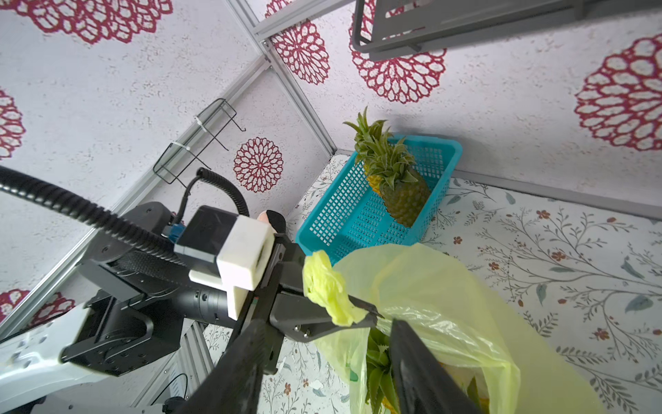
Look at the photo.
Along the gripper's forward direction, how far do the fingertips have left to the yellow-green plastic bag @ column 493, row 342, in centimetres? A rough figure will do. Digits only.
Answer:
6
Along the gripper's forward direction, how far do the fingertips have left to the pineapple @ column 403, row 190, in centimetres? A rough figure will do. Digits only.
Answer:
36
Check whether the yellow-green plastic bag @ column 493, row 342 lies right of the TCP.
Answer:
yes
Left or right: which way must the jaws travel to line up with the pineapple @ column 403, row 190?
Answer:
right
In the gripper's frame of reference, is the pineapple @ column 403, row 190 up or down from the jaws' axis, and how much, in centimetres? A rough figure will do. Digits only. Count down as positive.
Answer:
10
